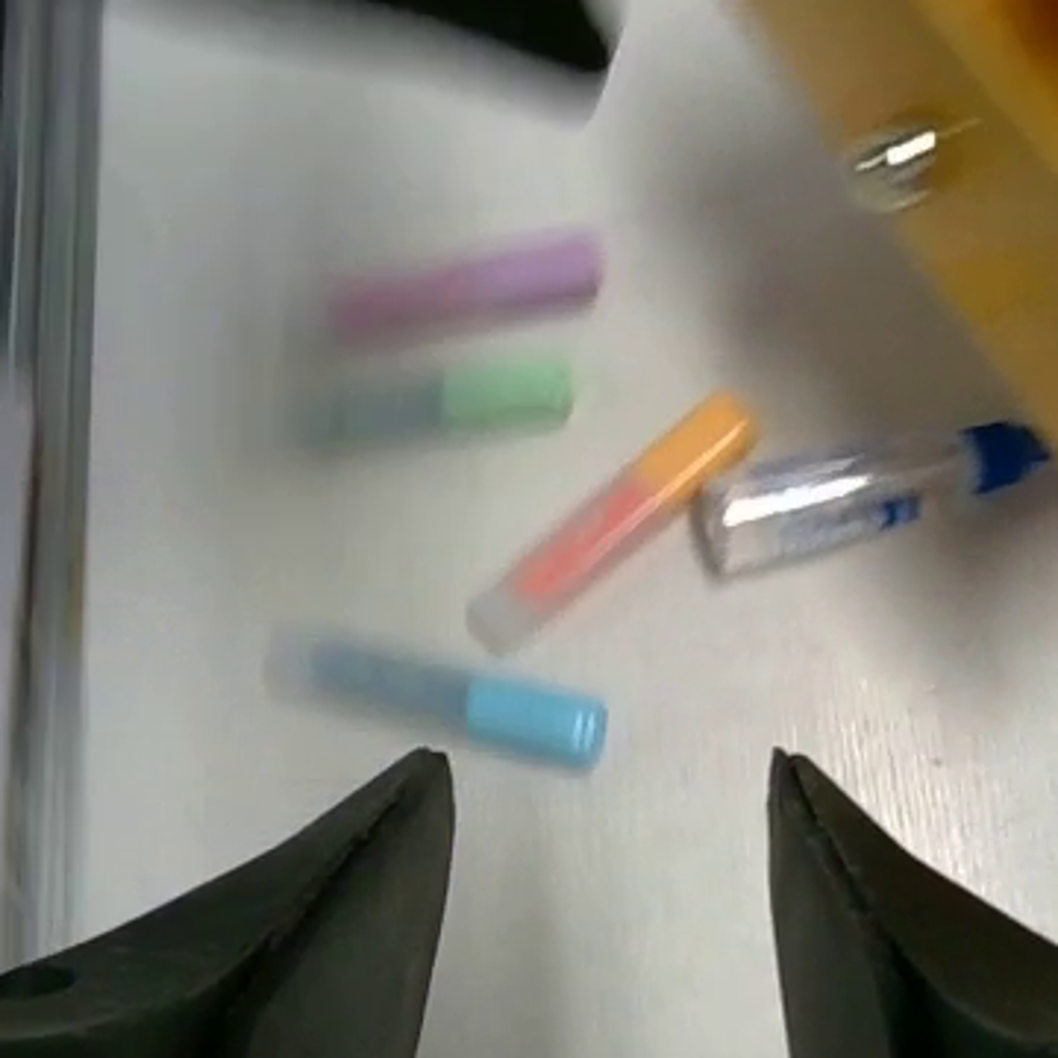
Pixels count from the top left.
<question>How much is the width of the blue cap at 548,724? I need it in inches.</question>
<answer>1 in</answer>
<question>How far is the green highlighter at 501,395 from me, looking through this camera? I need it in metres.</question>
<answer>0.40 m</answer>
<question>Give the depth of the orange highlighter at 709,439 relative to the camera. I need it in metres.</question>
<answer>0.39 m</answer>
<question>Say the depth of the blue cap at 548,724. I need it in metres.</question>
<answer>0.37 m</answer>
